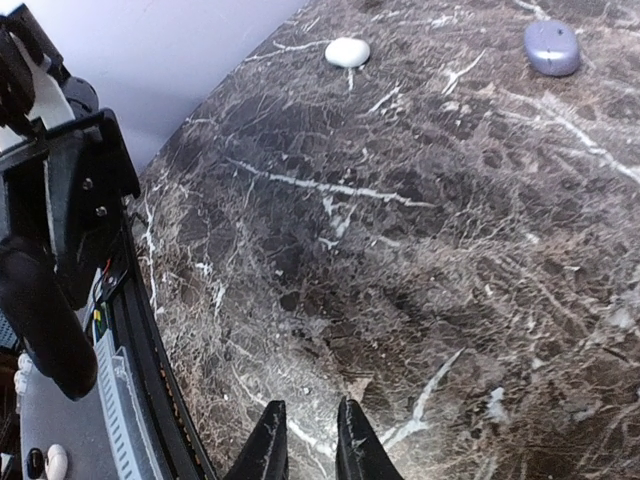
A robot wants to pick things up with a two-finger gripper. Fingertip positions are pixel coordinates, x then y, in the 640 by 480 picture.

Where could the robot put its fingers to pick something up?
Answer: [[514, 57], [591, 57]]

